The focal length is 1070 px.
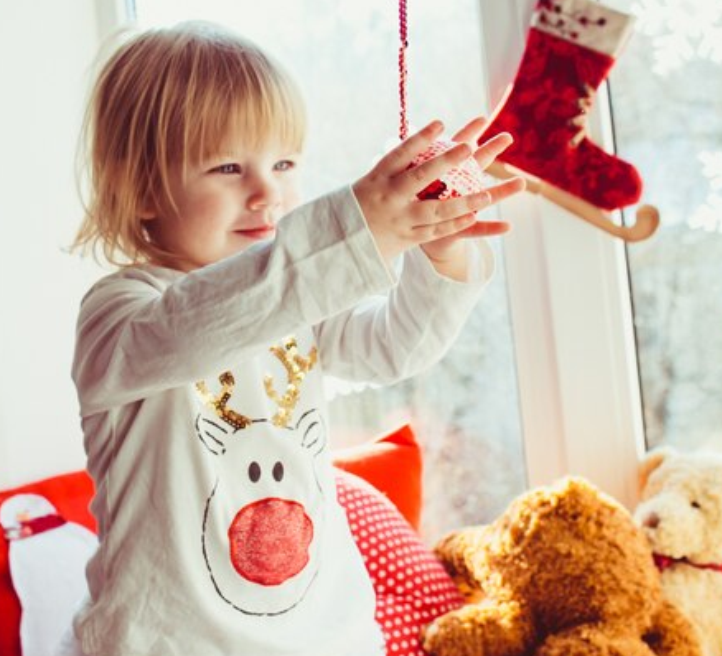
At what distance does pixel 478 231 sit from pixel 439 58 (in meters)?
0.77

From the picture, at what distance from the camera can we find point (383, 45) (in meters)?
1.62

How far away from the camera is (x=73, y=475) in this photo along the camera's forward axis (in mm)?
1484

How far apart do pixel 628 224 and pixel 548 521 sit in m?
0.47

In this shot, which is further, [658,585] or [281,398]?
[658,585]

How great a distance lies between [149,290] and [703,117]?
0.83 m

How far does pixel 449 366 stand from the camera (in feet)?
5.23

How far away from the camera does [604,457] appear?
1467 mm

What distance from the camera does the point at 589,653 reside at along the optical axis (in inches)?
42.5

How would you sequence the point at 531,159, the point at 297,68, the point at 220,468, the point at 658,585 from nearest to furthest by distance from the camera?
1. the point at 220,468
2. the point at 658,585
3. the point at 531,159
4. the point at 297,68

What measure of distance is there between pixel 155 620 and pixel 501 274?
817 mm

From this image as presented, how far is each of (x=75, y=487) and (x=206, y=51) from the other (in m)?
0.71

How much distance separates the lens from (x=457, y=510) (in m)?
1.60

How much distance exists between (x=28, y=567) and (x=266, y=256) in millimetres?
696

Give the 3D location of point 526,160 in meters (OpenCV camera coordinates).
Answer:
(0.22, -0.22, 1.41)

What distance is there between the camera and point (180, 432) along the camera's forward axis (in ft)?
3.01

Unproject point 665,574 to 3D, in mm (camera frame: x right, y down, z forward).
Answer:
(356, 289, 1264)

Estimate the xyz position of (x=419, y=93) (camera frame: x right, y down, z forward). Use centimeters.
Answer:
(9, -35, 159)

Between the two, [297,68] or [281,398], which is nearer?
[281,398]

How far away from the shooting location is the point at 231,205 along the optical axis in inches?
38.4

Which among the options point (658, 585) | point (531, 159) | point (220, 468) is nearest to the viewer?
point (220, 468)

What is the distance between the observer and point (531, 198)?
4.86 ft

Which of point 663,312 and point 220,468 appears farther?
point 663,312
